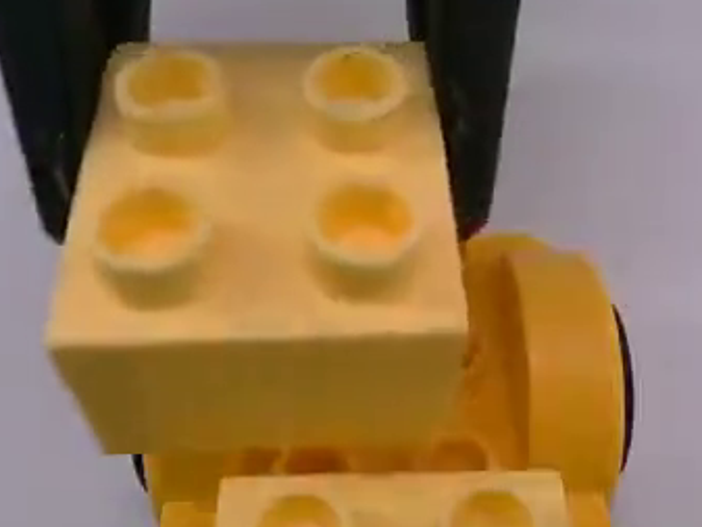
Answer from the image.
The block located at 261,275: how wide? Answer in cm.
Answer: Around 3.1 cm, I'd say.
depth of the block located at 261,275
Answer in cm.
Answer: Close to 6.5 cm.
